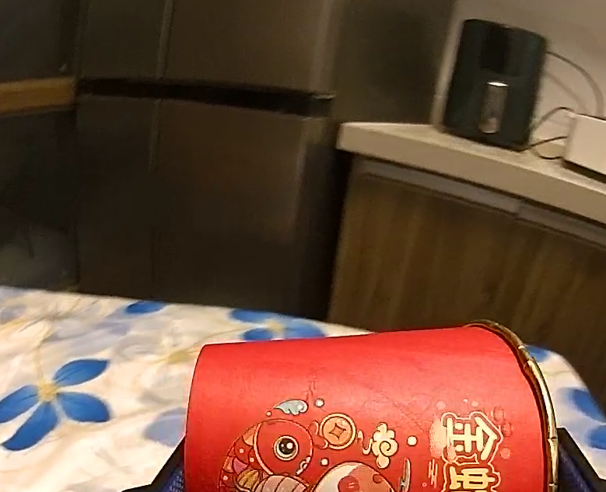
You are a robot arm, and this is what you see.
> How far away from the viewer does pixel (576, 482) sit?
3.0 in
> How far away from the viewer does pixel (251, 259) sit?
34.7 in
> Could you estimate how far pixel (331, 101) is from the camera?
31.4 in
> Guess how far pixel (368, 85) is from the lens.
35.3 in
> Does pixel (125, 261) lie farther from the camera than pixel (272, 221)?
yes
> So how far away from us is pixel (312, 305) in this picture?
37.8 in
